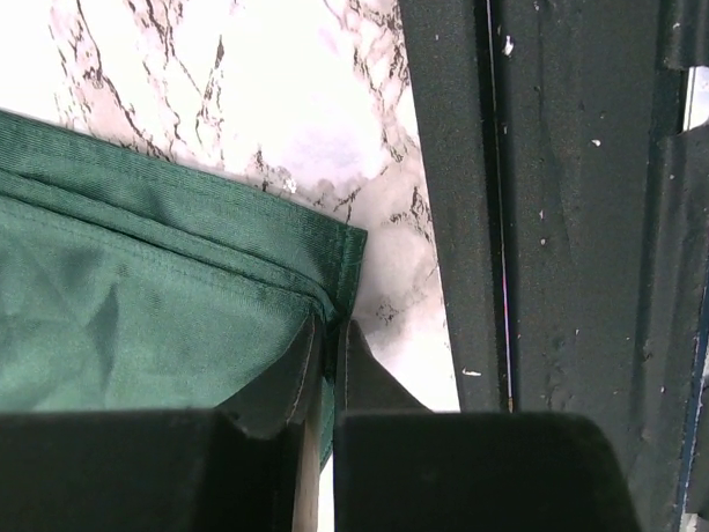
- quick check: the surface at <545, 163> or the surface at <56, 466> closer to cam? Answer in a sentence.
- Out of the surface at <545, 163> and the surface at <56, 466>, closest to the camera is the surface at <56, 466>.
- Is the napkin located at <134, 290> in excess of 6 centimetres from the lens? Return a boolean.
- True
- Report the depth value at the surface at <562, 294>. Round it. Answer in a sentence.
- The distance between the lens and the surface at <562, 294> is 15 centimetres.
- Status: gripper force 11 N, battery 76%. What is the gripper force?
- 11 N
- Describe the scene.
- A folded green cloth lies on a white surface with dark marble-like veins, and the dark jaws of a gripper are at its corner. To the right is a long black object with a narrow groove and some pale specks on it.
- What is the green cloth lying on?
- The green cloth is on a white marble-patterned surface.
